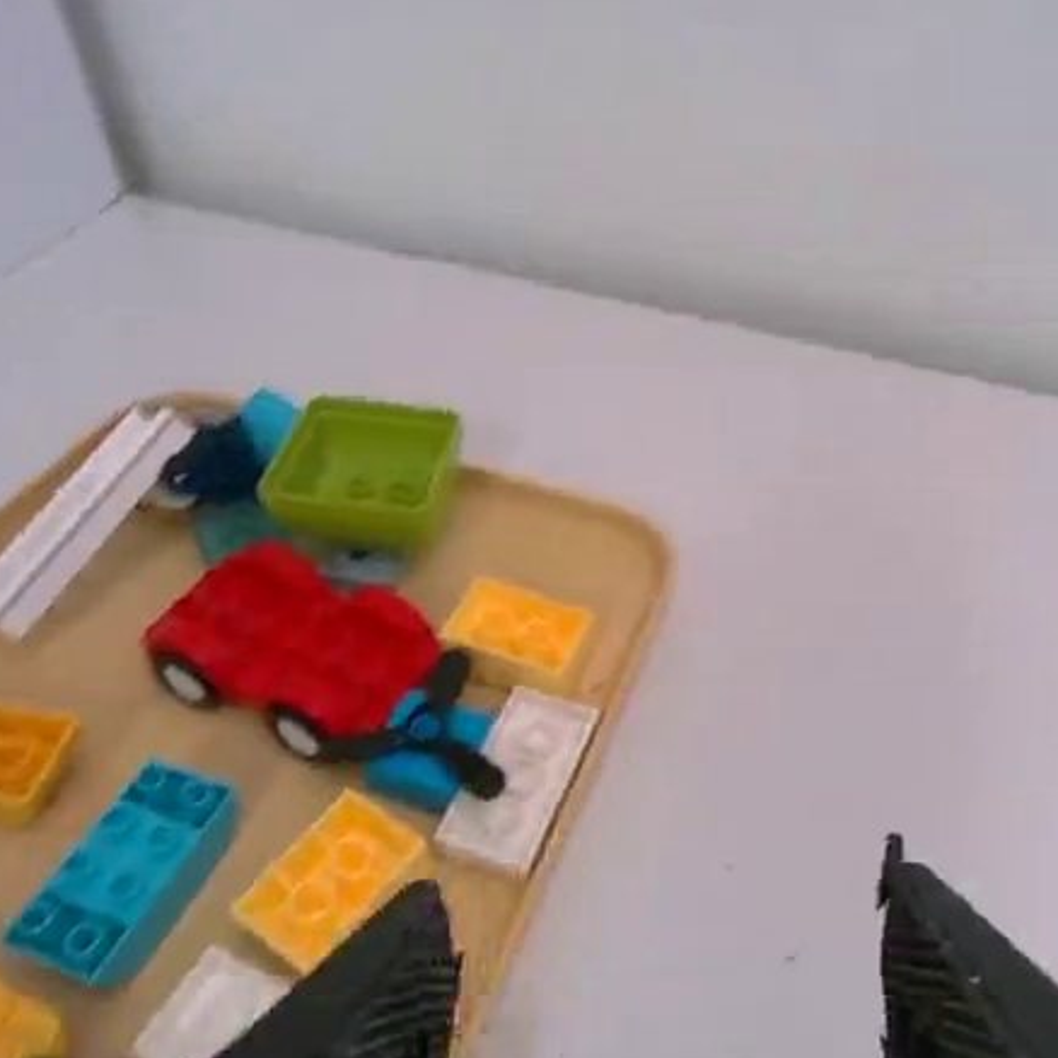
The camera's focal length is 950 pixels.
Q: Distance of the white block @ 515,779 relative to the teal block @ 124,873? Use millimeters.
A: 117 mm
